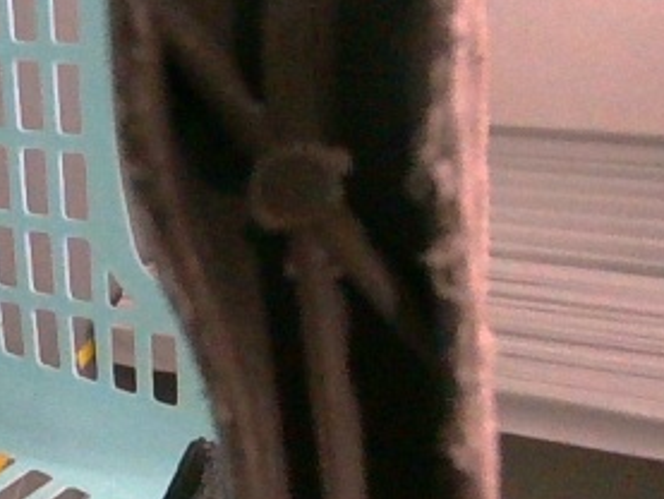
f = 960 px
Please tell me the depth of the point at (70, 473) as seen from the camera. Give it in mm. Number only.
286

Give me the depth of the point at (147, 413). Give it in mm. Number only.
279

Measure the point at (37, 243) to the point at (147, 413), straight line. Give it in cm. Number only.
6.2

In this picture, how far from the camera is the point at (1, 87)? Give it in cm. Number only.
27.4

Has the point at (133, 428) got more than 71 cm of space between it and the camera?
No

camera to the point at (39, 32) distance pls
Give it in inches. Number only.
10.3

